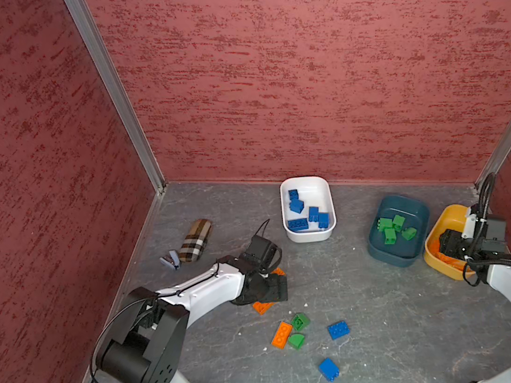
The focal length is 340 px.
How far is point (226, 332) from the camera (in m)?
0.899
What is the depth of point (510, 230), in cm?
111.4
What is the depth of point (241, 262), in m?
0.686
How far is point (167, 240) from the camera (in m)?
1.087
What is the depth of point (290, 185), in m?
1.163
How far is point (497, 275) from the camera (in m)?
0.640
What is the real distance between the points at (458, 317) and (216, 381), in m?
0.658
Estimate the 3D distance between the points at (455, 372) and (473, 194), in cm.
66.3
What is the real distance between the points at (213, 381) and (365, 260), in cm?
53.3
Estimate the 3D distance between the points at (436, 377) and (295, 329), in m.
0.366
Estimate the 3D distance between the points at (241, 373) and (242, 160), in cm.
68.6
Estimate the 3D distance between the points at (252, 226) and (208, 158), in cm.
29.4
